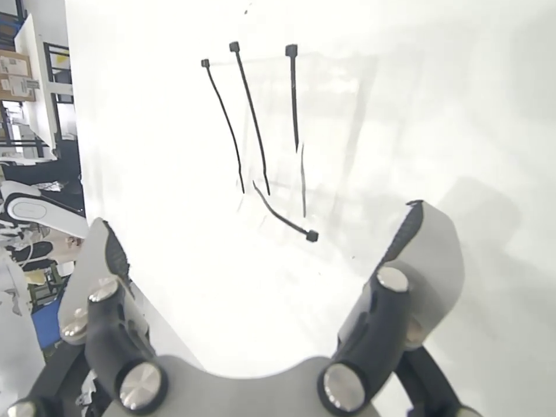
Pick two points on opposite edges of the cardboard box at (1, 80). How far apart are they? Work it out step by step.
Physical size ≈ 24.5 cm
Endpoints: (1, 50), (1, 99)
Size in pixels = 99 − 50 = 49 px
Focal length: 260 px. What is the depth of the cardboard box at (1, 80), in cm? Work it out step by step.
Distance = focal length × physical size ÷ size in pixels = 260 × 24.5 ÷ 49 = 130.0 cm
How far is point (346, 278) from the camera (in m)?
0.17
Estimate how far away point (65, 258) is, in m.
2.49
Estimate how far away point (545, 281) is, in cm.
10.4
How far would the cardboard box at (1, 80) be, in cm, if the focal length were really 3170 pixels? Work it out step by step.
Distance = focal length × physical size ÷ size in pixels = 3170 × 24.5 ÷ 49 = 1585.0 cm
